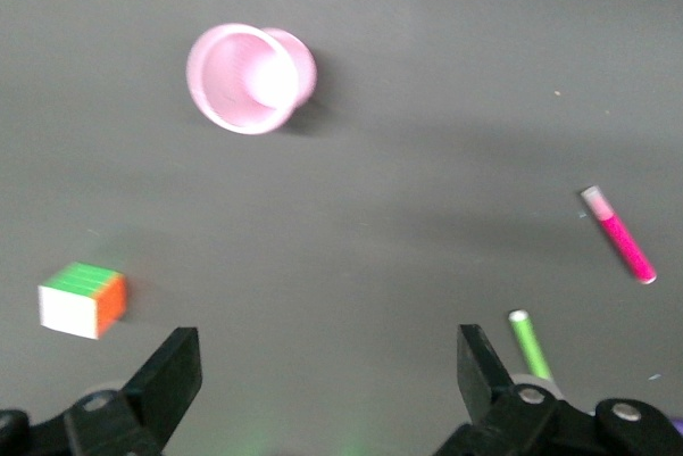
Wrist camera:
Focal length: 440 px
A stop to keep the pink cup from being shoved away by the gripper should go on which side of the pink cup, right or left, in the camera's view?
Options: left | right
left
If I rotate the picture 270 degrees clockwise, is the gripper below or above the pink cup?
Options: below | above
above
